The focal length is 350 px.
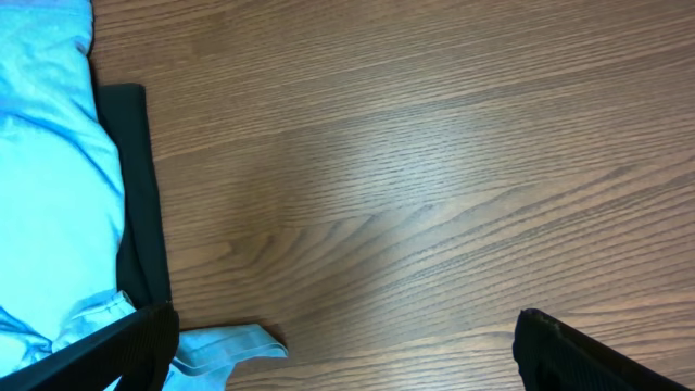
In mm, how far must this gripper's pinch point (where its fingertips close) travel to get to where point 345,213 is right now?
229

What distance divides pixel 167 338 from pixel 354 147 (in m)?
0.252

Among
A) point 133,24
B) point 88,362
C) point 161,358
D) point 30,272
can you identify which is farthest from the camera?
point 133,24

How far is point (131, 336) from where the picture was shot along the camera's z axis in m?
0.076

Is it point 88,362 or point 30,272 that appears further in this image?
point 30,272

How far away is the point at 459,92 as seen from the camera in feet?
1.061

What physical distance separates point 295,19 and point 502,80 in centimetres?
19.9

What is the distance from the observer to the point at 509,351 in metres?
0.319

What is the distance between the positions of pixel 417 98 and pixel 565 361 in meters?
0.279

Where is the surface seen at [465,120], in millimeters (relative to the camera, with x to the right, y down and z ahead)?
(107, -70, 323)

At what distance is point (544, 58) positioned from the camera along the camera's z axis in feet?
1.059

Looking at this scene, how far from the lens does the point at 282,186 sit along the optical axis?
32.4 centimetres

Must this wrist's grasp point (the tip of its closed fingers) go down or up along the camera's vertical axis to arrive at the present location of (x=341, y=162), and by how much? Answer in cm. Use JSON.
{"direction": "up", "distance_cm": 6.5}

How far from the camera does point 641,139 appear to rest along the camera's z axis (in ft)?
1.051

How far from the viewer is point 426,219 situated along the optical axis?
32.2cm

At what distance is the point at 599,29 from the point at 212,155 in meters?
0.377

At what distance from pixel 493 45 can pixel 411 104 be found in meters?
0.095

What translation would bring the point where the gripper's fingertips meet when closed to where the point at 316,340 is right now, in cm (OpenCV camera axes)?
(-2.8, 9.8, 22.6)

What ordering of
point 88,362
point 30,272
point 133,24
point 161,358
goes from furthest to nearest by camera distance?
1. point 133,24
2. point 30,272
3. point 161,358
4. point 88,362

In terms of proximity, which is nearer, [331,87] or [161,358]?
[161,358]

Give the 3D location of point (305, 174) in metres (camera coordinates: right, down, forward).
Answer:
(-0.039, -0.020, 0.324)

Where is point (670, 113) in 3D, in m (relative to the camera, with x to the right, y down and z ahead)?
(0.295, -0.076, 0.320)

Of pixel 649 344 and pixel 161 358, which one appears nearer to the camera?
pixel 161 358

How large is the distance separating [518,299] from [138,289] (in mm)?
343

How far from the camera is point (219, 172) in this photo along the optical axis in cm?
32.5

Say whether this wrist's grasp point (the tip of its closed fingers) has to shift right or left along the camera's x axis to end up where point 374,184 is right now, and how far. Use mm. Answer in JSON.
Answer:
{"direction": "right", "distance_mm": 24}

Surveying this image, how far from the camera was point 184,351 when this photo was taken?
0.310 meters
